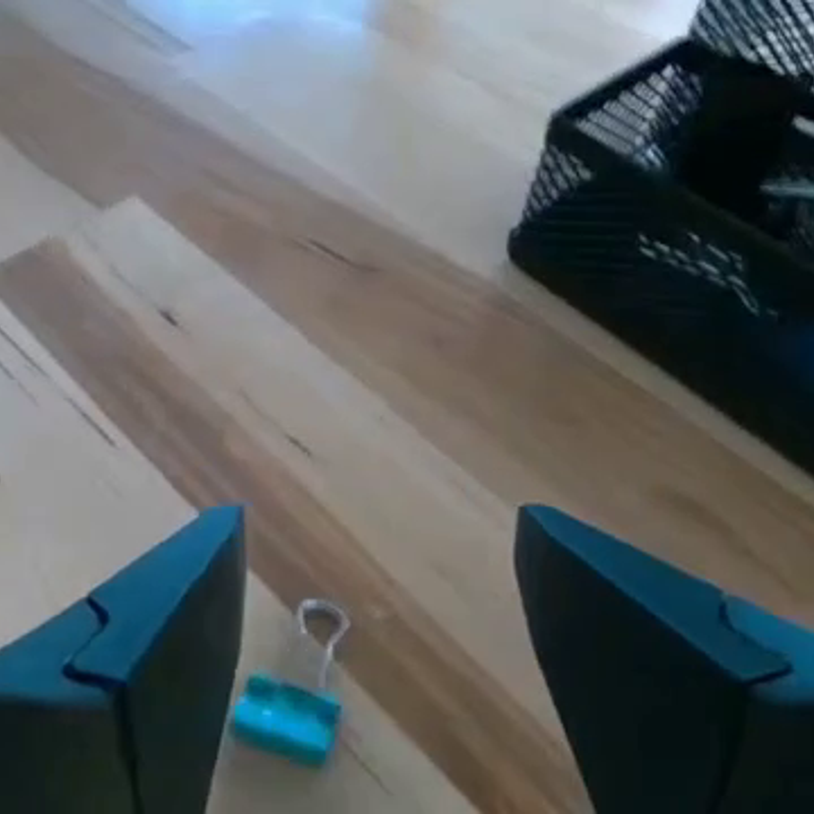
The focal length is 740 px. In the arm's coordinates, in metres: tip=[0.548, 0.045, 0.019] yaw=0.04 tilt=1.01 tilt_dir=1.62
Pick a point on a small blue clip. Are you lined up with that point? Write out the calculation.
Small blue clip: at (286, 715)
Going straight down, the gripper lands at: (385, 594)
Gap right in the picture ≈ -0.017 m
Gap up in the picture ≈ -0.020 m
Picture right, in the arm's axes = (cos(yaw), sin(yaw)) = (cos(0.04), sin(0.04)) = (0.999, 0.040)
Picture up, in the arm's axes = (-sin(yaw), cos(yaw)) = (-0.040, 0.999)
Move = gap right × picture right + gap up × picture up = -0.017 × (0.999, 0.040) + (-0.020) × (-0.040, 0.999) = (-0.016, -0.021) m
Goal = tip + move = (0.548, 0.045) + (-0.016, -0.021) = (0.532, 0.024) m
Distance to move = √((-0.016)² + (-0.021)²) = 0.026 m
Lined up (within 0.02 m)? 0.026 ≥ 0.02, so no
